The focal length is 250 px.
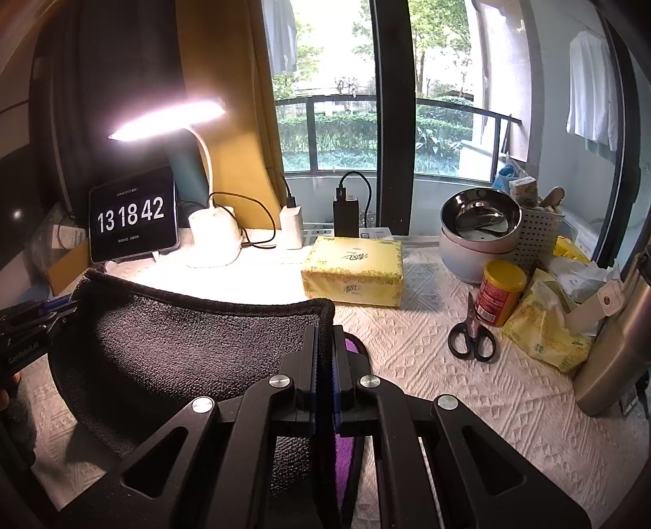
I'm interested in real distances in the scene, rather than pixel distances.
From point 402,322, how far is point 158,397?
25.2cm

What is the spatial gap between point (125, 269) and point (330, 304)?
48.7 cm

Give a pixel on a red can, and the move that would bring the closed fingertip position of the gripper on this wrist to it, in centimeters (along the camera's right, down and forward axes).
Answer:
[501, 297], offset (19.8, -0.1, 9.7)

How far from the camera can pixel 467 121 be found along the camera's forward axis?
1651 mm

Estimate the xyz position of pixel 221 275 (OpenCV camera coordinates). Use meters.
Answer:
(-0.160, 0.015, 0.378)

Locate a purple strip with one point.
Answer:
(354,346)

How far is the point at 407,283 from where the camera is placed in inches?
13.14

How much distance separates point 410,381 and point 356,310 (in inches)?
4.43

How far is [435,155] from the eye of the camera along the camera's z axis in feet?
6.23

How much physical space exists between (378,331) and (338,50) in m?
1.83

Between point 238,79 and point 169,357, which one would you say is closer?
point 169,357

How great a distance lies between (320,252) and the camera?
12.55 inches

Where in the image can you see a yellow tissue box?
(354,271)

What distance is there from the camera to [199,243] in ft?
1.40

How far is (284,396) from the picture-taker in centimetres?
7.4

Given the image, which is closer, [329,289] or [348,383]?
[348,383]

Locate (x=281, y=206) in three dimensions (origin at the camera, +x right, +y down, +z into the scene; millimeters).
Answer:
(-72, -106, 438)

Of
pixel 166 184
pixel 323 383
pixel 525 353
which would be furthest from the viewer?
pixel 166 184

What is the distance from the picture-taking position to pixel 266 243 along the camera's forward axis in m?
0.45

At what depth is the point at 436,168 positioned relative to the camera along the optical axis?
1.91m

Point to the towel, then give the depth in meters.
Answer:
(191, 338), 0.142 meters

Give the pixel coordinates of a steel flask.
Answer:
[614,350]
